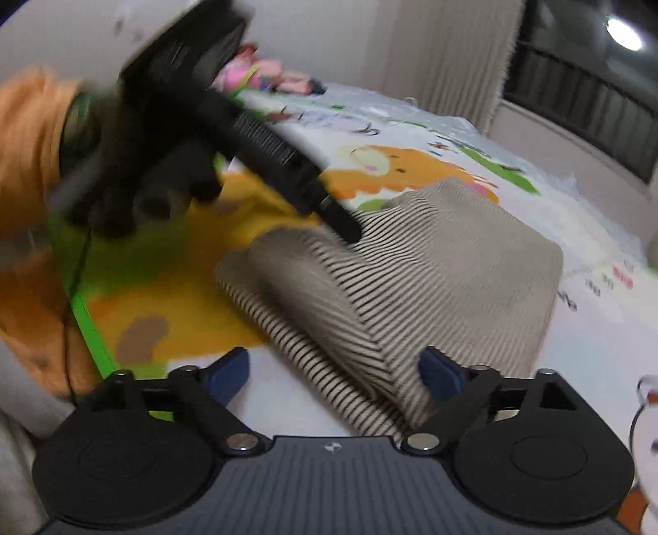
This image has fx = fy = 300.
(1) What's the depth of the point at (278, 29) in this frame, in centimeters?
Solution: 129.0 centimeters.
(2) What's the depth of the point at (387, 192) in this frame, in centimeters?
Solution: 37.9 centimeters.
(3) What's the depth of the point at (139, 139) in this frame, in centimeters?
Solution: 13.9 centimeters.
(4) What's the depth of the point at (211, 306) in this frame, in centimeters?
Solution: 18.4 centimeters.
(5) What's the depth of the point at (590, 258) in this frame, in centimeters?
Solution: 41.8 centimeters.
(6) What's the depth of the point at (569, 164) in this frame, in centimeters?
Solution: 148.5 centimeters.
